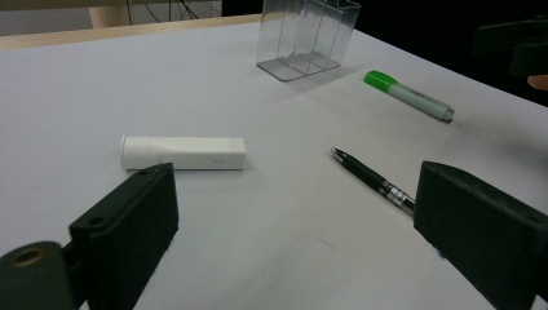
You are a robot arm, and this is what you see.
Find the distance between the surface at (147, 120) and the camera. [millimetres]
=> 252 millimetres
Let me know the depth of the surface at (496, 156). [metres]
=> 0.306 metres
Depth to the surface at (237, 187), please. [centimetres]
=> 21.0 centimetres
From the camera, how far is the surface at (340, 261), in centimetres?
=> 17.8 centimetres
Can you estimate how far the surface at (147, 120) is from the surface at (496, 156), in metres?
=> 0.366 metres
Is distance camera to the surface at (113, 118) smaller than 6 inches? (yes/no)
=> no
